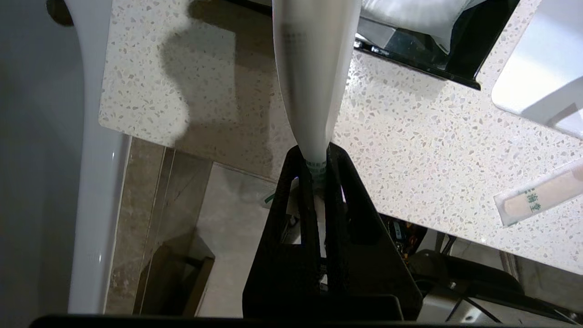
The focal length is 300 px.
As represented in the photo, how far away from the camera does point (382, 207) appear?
291 mm

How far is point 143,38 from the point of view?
0.782 ft

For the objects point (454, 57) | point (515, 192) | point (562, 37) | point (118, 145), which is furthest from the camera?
point (118, 145)

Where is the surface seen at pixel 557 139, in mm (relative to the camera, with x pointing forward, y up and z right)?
(269, 26, 243)

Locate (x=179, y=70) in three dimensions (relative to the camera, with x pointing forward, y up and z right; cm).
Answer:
(24.7, 8.2, -9.3)

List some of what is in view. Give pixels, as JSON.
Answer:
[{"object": "whitish sleeve", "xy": [314, 77]}]

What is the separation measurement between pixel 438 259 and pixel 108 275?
2.233ft

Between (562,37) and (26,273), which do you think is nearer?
(562,37)

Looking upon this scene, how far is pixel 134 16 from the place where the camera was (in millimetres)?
233

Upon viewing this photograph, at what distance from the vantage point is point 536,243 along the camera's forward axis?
307 mm

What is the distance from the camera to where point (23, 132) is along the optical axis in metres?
0.805

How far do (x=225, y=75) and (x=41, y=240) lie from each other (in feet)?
3.566

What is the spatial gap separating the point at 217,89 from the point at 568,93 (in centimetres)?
30.3

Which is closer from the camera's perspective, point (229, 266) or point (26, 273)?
point (26, 273)

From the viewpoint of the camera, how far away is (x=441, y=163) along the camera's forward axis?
0.904ft

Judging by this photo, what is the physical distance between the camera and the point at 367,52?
0.221 metres

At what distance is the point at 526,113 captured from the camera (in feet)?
0.854

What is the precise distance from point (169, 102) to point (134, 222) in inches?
16.98
